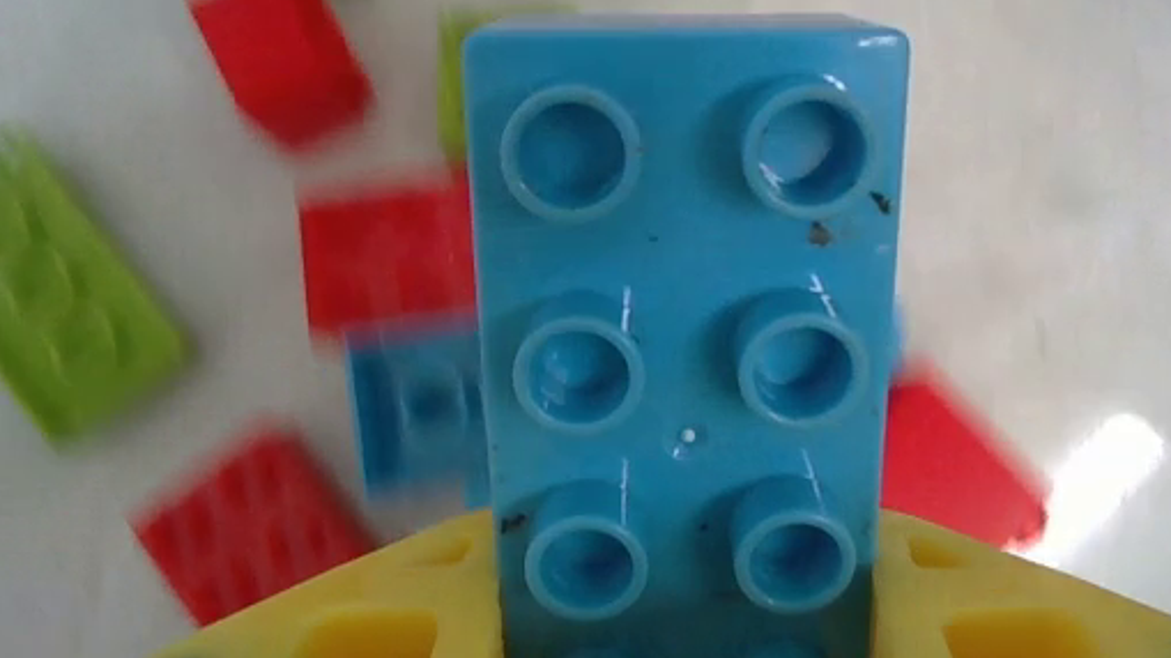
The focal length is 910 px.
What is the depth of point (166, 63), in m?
0.21
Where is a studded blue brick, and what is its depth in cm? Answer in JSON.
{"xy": [686, 176], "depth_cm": 6.3}
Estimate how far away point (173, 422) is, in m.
0.20
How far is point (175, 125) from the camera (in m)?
0.21
